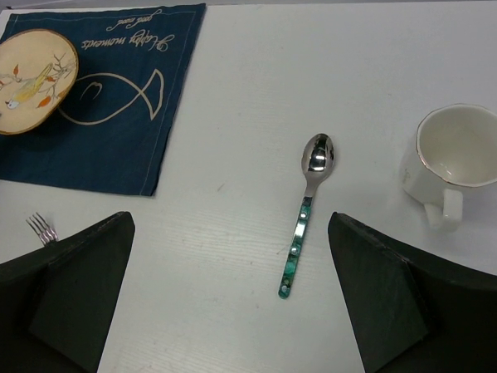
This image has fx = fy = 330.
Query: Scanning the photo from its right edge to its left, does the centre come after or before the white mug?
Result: After.
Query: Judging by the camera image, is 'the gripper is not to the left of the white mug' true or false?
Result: False.
